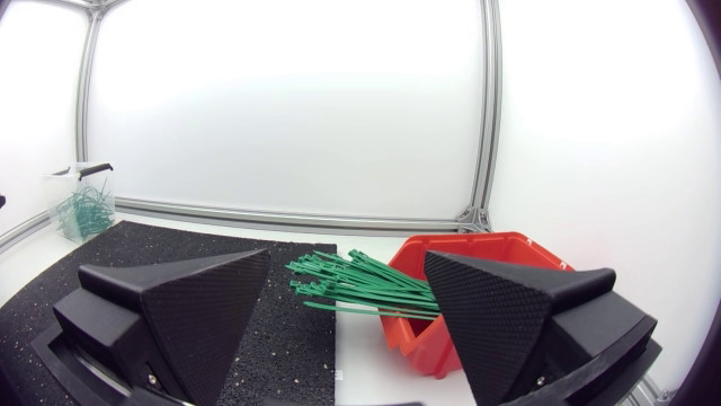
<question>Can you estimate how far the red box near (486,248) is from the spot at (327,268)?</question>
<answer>approximately 0.230 m</answer>
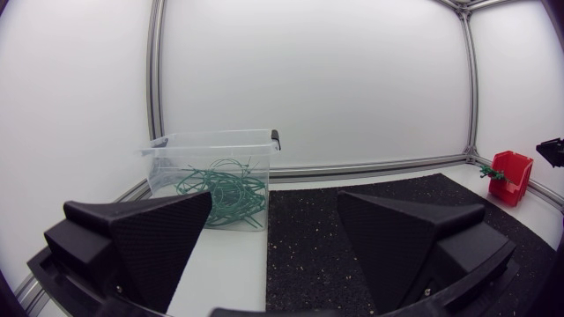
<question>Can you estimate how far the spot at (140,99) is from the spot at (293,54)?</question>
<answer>approximately 0.499 m</answer>
